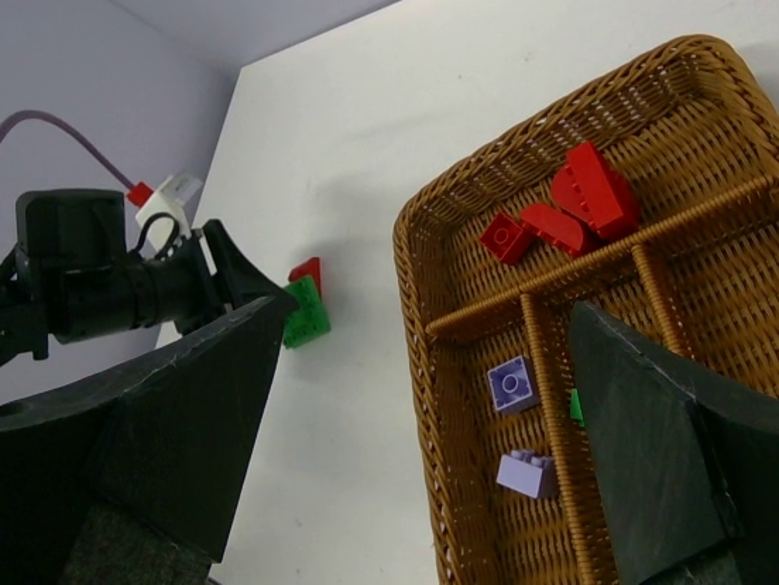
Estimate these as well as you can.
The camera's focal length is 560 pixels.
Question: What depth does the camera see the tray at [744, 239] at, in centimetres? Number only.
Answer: 35.8

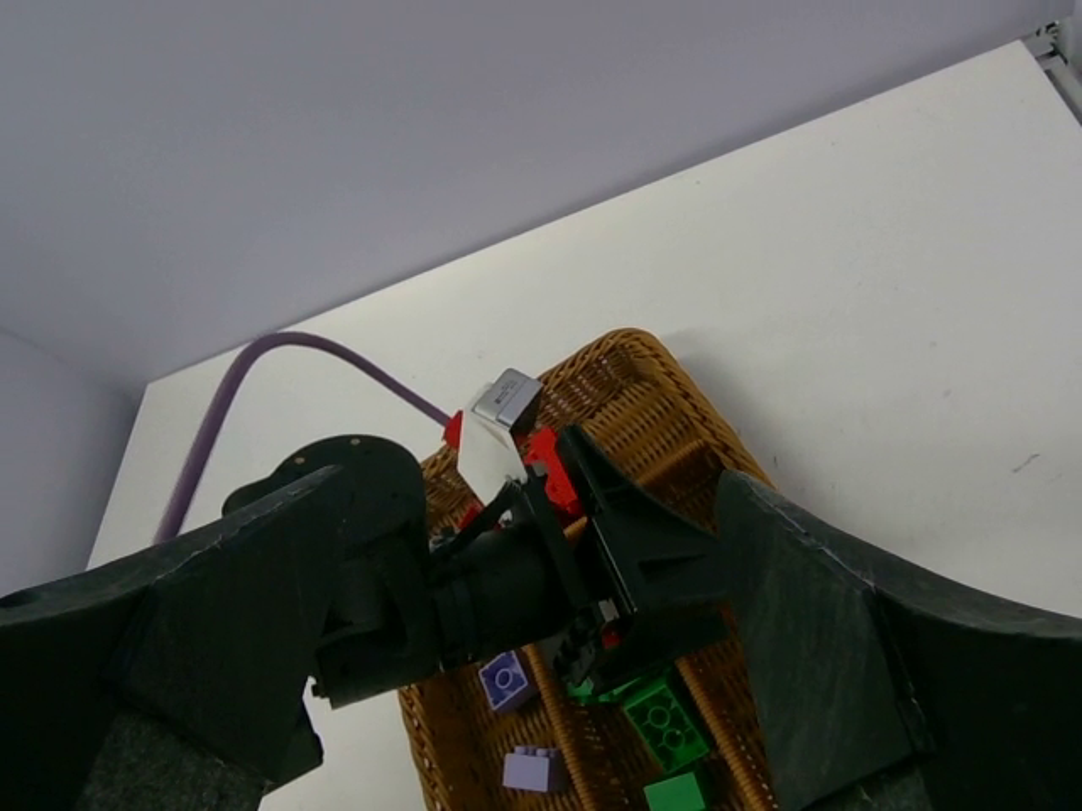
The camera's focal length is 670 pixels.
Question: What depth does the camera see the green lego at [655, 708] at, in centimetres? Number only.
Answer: 40.6

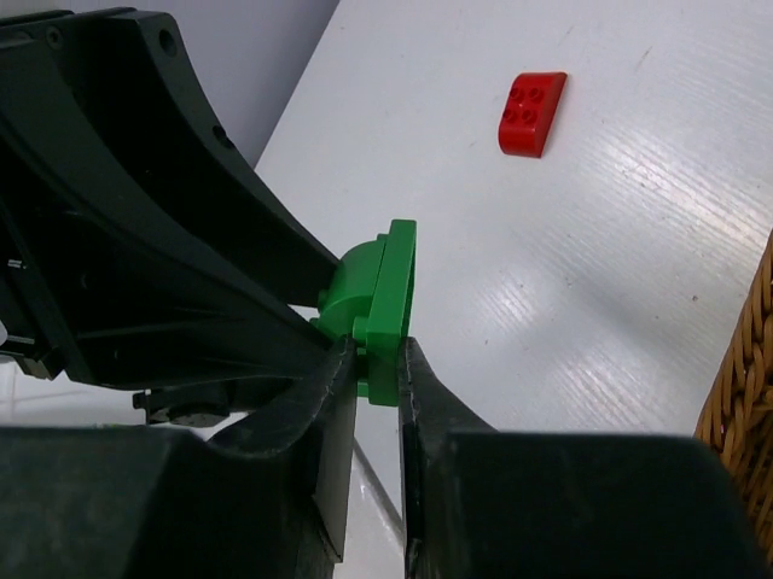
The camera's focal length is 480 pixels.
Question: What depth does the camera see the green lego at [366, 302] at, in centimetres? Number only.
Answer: 15.2

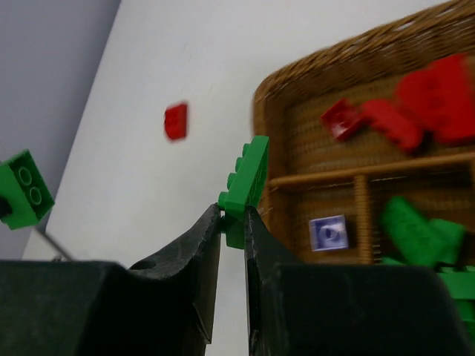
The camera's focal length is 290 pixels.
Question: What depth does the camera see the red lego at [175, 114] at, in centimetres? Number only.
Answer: 46.0

